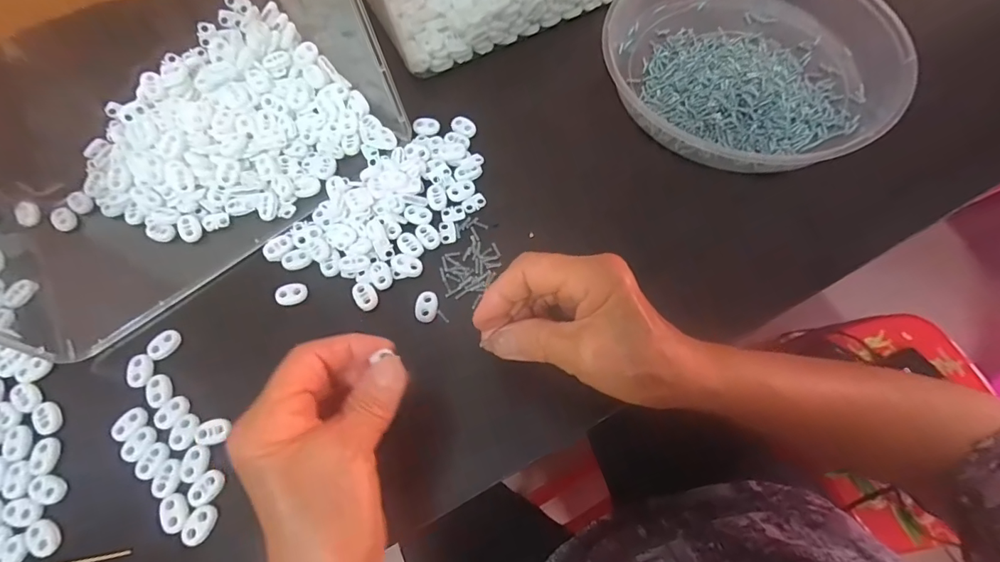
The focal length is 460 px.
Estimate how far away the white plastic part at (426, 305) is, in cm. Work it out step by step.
Edges: (426, 291), (426, 323)
Actual size: about 2.3 cm
Size in pixels = 323 - 291 = 32 px
Depth = focal length * actual size / size in pixels = 460 * 2.3 / 32 = 33.1 cm
